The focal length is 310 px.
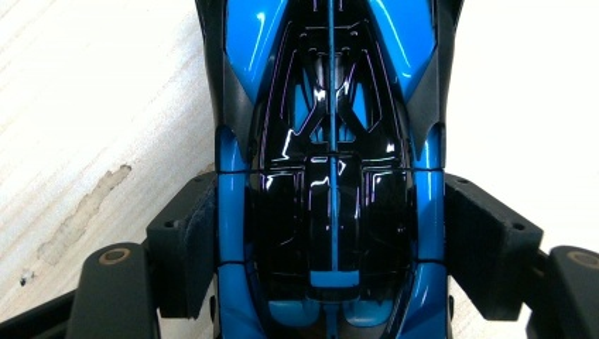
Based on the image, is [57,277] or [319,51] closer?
[319,51]

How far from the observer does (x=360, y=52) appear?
0.07 metres

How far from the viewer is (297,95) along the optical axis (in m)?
0.07

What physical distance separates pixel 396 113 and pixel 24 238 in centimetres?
13.1

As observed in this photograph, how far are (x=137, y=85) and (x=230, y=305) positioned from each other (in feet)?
0.27

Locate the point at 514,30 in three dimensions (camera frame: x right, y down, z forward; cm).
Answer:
(7.4, -4.8, 10.5)

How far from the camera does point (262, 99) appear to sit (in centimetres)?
6.9

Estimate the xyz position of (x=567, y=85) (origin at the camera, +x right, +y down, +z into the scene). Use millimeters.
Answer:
(92, -29, 105)

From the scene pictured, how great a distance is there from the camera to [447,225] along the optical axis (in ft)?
0.26

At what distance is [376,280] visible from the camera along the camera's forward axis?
0.228 feet

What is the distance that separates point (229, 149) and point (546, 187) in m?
0.11

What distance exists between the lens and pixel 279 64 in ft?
0.22

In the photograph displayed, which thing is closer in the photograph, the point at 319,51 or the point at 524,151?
the point at 319,51

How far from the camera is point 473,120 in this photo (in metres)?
0.10

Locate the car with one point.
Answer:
[332,106]

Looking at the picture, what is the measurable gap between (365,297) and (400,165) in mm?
31

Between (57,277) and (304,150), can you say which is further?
(57,277)

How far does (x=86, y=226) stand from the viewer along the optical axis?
108mm
